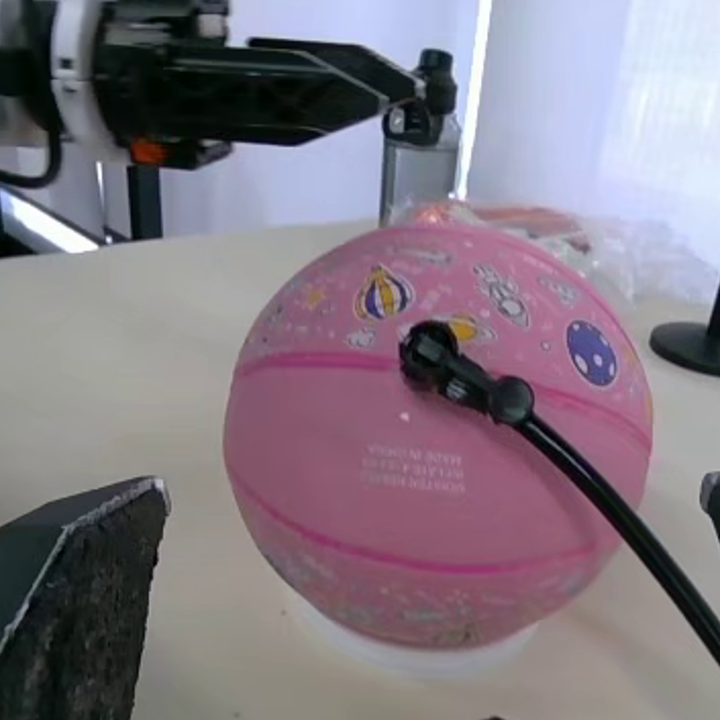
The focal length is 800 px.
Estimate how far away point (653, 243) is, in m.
0.73
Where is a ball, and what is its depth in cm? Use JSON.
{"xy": [406, 512], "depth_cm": 26.6}
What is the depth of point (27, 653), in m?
0.06
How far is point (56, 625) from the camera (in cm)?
6.9
